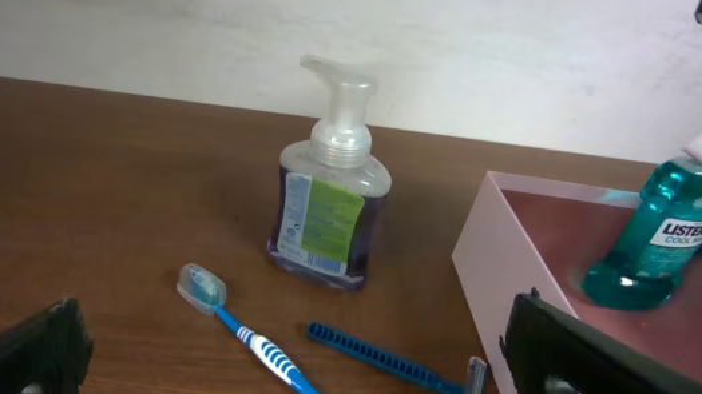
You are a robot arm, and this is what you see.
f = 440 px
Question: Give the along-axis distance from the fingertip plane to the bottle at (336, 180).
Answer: 18.6cm or so.

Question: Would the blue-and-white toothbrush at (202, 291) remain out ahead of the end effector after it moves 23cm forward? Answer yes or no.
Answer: no

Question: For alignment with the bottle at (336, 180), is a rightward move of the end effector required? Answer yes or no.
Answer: yes

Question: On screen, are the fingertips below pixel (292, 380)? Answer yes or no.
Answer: No.

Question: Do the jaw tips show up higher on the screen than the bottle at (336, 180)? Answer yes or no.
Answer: No.

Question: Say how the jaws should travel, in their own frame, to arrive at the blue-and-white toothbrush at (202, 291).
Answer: Shift 6.8cm left, 13.7cm down and 15.9cm forward.

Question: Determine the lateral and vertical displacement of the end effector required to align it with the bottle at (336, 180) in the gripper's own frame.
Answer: The gripper should go 2.4cm right and 6.4cm down.

